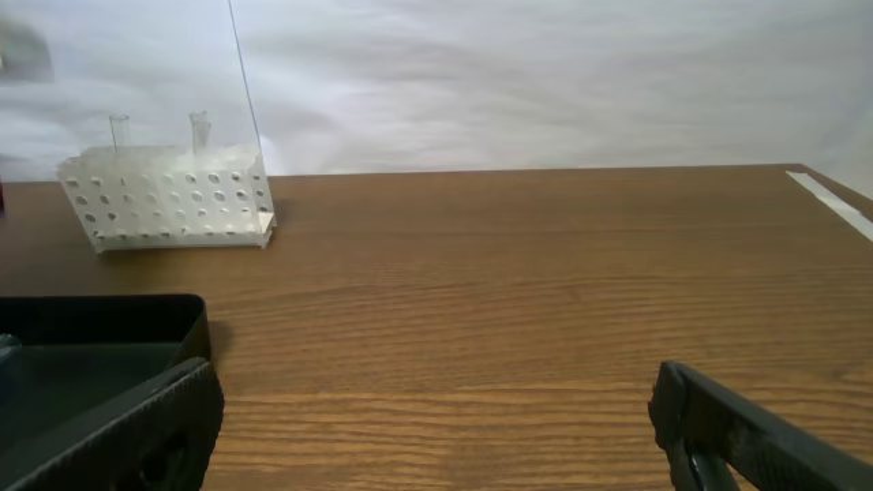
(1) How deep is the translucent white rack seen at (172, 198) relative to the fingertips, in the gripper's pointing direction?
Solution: 33.7 centimetres
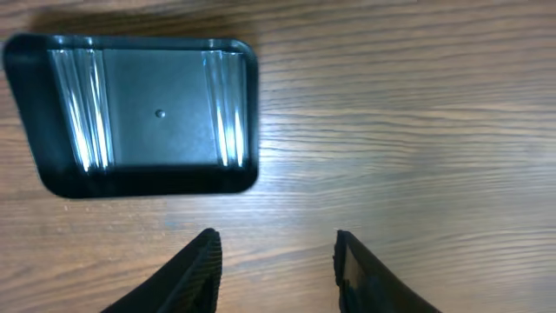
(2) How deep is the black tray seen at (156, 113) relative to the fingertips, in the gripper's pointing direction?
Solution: 18.0 centimetres
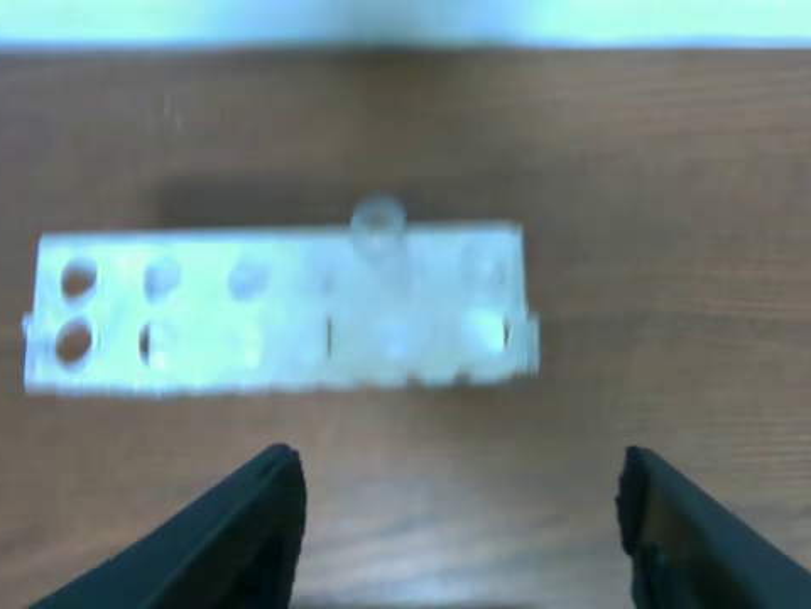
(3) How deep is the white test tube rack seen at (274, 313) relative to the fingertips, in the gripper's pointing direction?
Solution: 10.9 centimetres
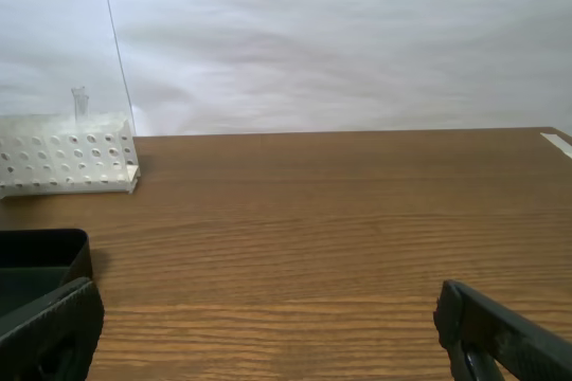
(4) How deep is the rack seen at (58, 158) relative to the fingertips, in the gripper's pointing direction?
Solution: 33.6 centimetres
